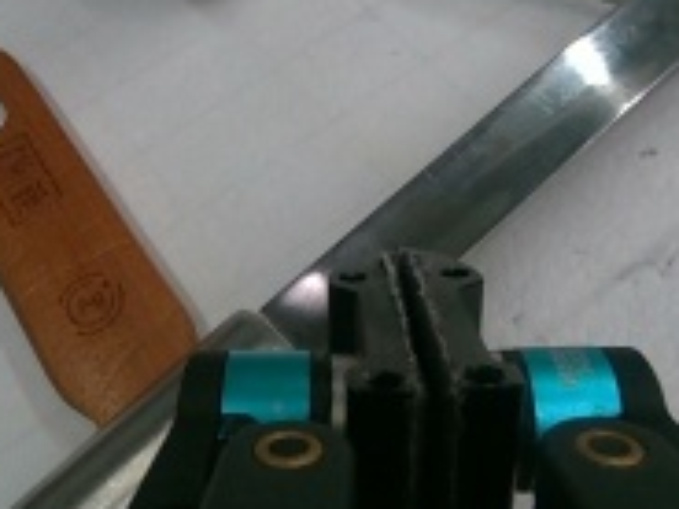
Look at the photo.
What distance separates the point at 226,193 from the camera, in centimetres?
15.4 centimetres
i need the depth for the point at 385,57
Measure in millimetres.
167 millimetres
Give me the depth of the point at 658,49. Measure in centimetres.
14.4 centimetres
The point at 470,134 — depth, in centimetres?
13.5 centimetres
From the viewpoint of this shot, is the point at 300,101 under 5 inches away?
no
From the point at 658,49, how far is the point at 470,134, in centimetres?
3.9 centimetres
